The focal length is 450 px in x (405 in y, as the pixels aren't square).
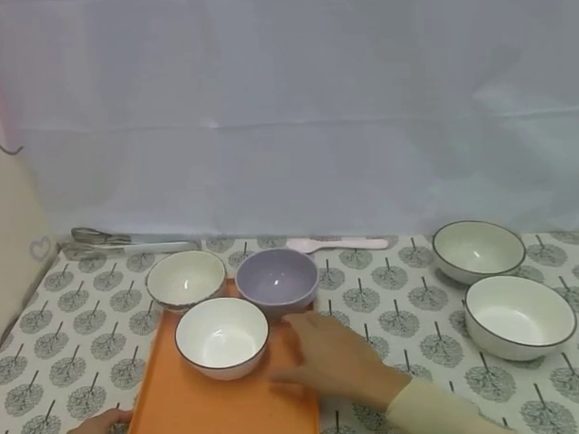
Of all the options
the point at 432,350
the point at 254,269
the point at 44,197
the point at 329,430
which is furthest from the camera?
the point at 44,197

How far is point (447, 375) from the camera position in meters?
0.545

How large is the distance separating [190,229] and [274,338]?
27.2cm

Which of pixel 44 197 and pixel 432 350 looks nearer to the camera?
pixel 432 350

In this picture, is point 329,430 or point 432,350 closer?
point 329,430

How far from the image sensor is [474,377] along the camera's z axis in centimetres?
54.4

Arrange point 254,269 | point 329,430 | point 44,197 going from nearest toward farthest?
point 329,430, point 254,269, point 44,197

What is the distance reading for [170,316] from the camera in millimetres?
611

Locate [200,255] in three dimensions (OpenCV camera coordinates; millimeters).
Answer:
(-136, 66, 675)

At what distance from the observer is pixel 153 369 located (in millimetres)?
551

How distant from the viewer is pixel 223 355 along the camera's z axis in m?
0.577

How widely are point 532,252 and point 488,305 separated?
176 mm

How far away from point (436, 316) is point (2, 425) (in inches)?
22.43

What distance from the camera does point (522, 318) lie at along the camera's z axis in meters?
0.563

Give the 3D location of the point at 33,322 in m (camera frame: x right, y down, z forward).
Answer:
(-0.386, 0.177, 0.633)

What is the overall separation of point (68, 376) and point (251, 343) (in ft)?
0.816

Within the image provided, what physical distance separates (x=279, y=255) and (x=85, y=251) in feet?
1.140

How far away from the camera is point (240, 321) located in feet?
1.917

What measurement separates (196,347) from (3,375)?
0.271 m

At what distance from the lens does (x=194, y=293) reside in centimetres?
62.4

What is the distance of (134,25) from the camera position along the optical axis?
1.917 feet

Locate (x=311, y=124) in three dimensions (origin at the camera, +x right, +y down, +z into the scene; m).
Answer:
(0.029, -0.146, 0.663)

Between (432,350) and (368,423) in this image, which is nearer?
(368,423)
